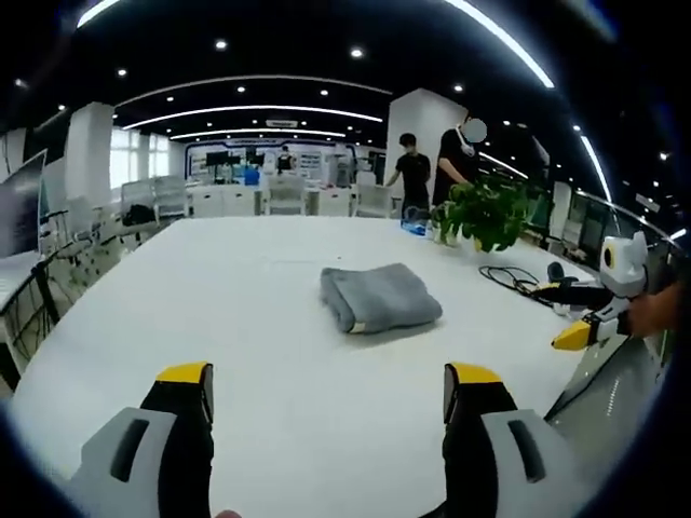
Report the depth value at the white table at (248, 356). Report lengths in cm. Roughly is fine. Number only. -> 27
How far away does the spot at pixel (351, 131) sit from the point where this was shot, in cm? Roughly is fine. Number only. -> 573
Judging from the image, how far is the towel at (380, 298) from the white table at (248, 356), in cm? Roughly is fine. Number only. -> 23
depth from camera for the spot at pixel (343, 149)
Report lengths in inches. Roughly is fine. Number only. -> 223
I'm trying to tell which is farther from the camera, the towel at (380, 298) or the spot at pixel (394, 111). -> spot at pixel (394, 111)
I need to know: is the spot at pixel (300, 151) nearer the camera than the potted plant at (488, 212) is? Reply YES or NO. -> NO
